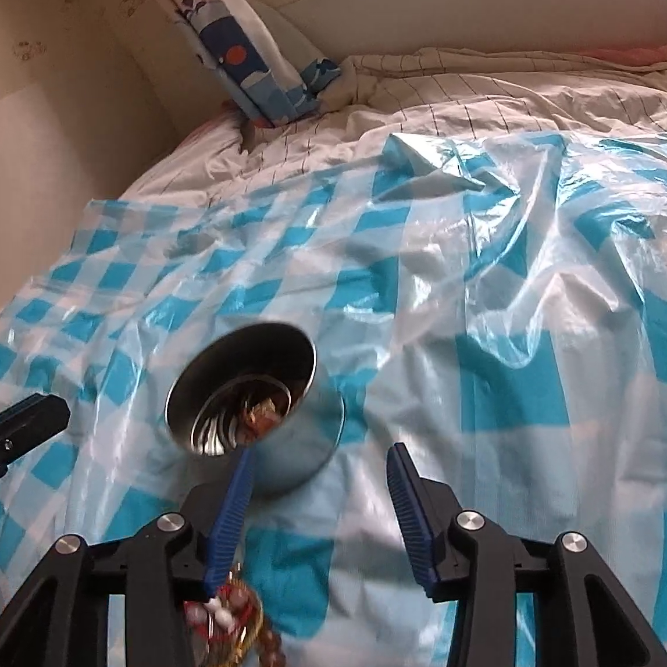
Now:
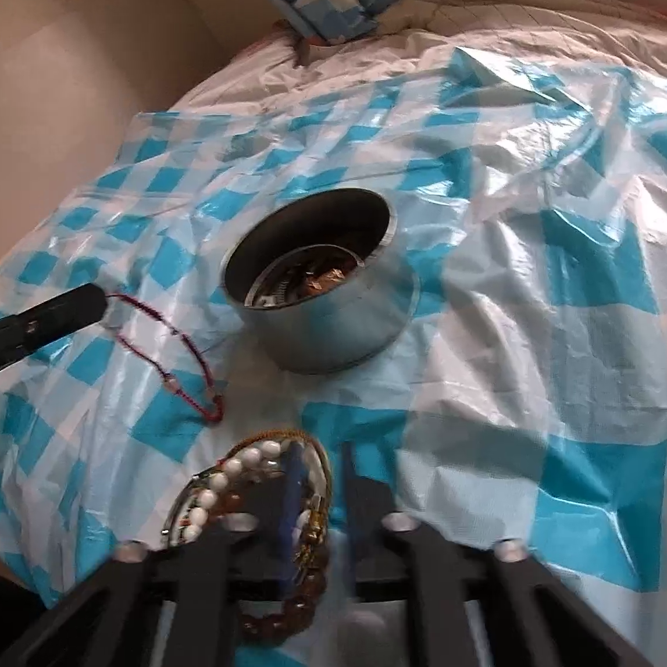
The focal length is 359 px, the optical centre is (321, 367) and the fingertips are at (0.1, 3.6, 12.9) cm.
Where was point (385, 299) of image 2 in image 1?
[314, 430]
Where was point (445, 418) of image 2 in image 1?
[366, 545]
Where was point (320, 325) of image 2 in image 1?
[255, 465]
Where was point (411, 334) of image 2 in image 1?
[337, 462]
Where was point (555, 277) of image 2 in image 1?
[467, 405]
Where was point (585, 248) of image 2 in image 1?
[497, 371]
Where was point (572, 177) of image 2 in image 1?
[490, 290]
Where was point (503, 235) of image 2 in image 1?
[420, 363]
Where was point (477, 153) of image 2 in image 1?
[403, 261]
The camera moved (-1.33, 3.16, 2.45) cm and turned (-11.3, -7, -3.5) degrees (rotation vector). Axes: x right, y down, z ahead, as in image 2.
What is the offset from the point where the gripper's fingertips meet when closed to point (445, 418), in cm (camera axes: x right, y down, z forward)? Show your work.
In image 1: (366, 545)
Lens distortion: too large to triangulate
Estimated depth ≈ 13.3 cm
Right of the camera ≈ 4.9 cm
Down from the camera ≈ 2.0 cm
From the fingertips = (right, down, depth) - fingertips = (4.9, 2.0, 13.3) - (0.1, 3.6, 12.9) = (4.8, -1.6, 0.4) cm
If I closed now, would that point be between the fingertips? maybe
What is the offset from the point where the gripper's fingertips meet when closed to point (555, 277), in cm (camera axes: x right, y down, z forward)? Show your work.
In image 1: (467, 405)
Lens distortion: too large to triangulate
Estimated depth ≈ 13.0 cm
Right of the camera ≈ 10.3 cm
Down from the camera ≈ -4.0 cm
From the fingertips = (right, down, depth) - fingertips = (10.3, -4.0, 13.0) - (0.1, 3.6, 12.9) = (10.2, -7.6, 0.1) cm
If I closed now, would that point be between the fingertips? no
